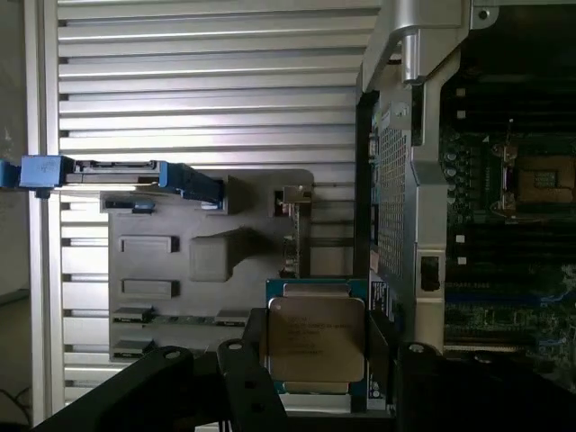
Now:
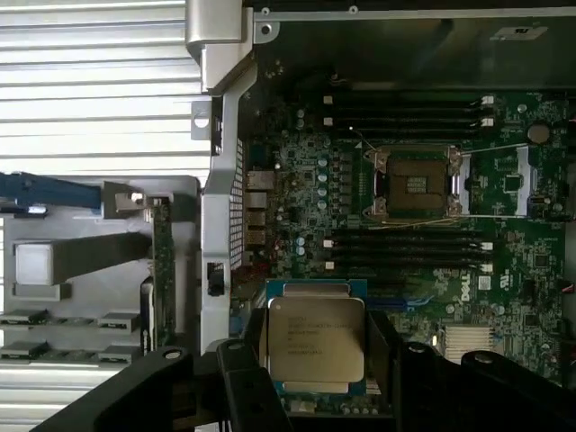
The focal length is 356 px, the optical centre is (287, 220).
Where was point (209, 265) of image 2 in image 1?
[423, 258]
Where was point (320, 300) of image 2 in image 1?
moved
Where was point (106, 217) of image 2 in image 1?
[229, 212]
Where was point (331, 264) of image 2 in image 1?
[464, 259]
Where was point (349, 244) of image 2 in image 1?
[479, 239]
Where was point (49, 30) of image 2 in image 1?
[157, 20]
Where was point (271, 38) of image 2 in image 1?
[489, 23]
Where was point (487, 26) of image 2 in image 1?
out of view
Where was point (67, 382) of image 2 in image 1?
hidden
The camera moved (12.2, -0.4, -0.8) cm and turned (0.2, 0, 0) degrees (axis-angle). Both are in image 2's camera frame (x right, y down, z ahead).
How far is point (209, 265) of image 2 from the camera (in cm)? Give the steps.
Same point in image 1: (423, 258)
Lens distortion: small
With the camera's turn undone = (423, 258) rotated by (-0.2, 0, 0) degrees = (423, 259)
Disparity in x = 423 − 209 = 214 px
Pixels from centre = 423 − 287 = 136 px
Depth = (focal length × move right − pixels from centre × move ahead) ÷ disparity = (356 × 12.2 − 136 × (-0.8)) ÷ 214 = (4343.2 − (-108.8)) ÷ 214 = 4452 ÷ 214 = 20.8 cm
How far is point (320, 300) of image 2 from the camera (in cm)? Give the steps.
Same point in image 1: it moved, so can't triangulate
Estimated depth ≈ 13.7 cm
